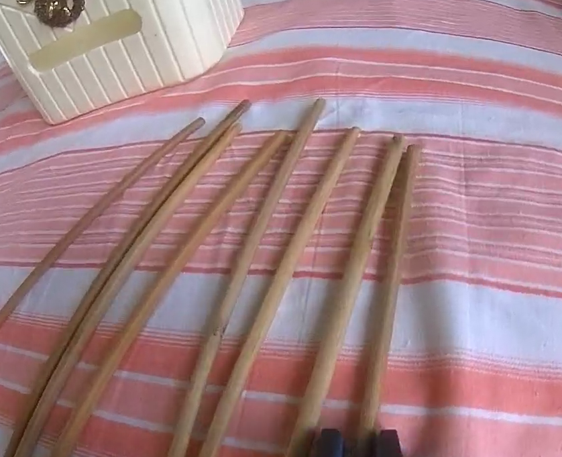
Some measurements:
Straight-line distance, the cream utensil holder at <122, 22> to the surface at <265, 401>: 237 mm.
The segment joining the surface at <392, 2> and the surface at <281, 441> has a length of 306 mm.
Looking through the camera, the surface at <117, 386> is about 143 mm away.
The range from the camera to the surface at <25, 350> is 166 mm.
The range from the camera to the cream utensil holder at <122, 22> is 227 mm.
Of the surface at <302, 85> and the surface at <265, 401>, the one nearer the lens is the surface at <265, 401>.
